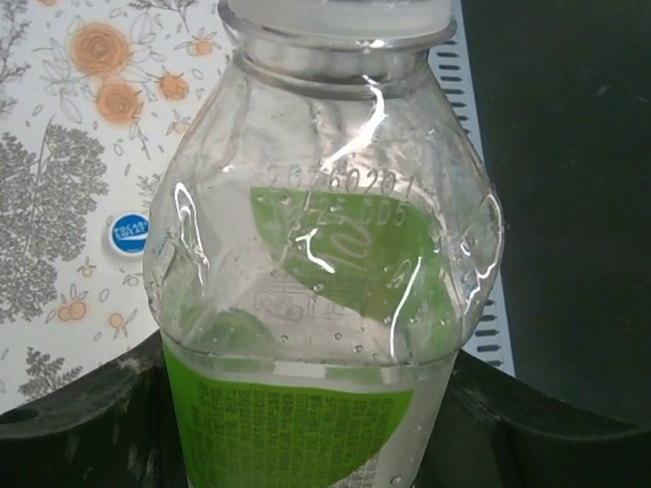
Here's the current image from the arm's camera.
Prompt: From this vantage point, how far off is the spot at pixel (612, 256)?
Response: 0.424 m.

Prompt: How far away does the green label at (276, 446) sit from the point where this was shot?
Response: 0.086 m.

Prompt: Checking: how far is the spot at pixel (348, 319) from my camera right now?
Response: 0.075 m.

